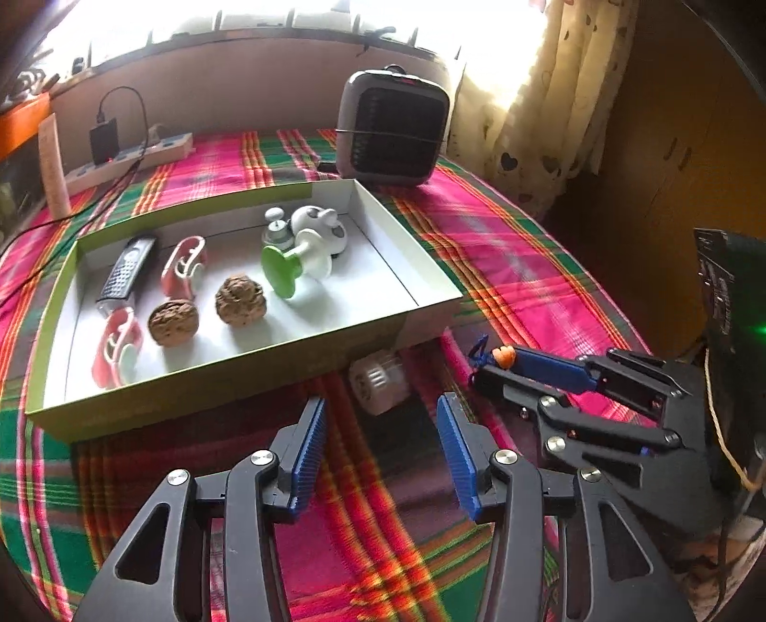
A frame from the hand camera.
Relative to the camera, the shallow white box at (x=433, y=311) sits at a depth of 14.9 centimetres.
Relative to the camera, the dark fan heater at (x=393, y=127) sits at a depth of 25.4 centimetres.
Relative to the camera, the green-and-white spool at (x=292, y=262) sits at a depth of 15.8 centimetres.
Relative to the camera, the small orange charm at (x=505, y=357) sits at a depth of 15.2 centimetres.
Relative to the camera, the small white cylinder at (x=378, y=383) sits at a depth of 12.1 centimetres.
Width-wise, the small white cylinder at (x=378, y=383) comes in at 2.5 centimetres.
